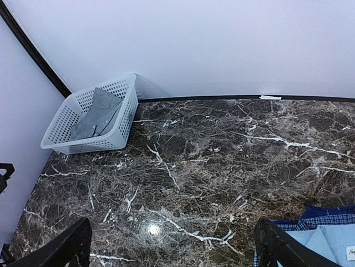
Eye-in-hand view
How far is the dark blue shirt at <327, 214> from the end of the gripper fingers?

From the end effector fingertips to the dark blue shirt at <327, 214> it is 0.323 meters.

